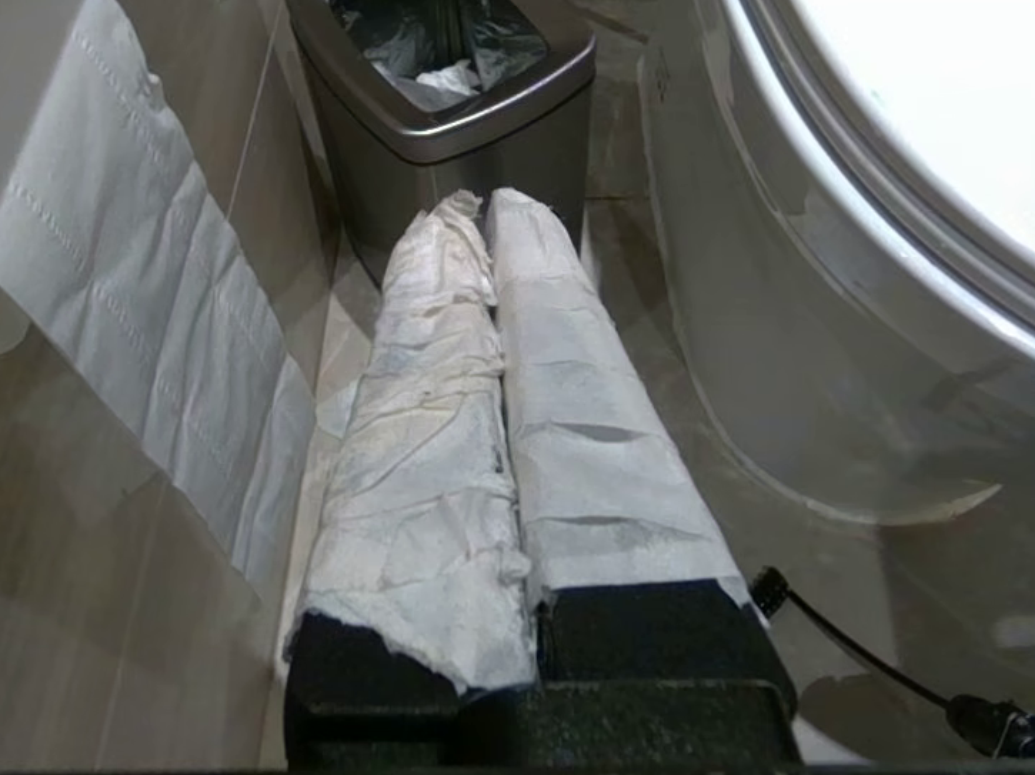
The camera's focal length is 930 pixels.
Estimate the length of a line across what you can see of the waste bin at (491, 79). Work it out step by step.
True size ≈ 23.2 cm
Endpoints: (318, 126), (594, 52)
Apparent size = sqrt((594 - 318)^2 + (126 - 52)^2) = 286 px
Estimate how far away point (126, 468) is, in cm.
49.2
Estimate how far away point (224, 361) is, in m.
0.36
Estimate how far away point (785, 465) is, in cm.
73.6
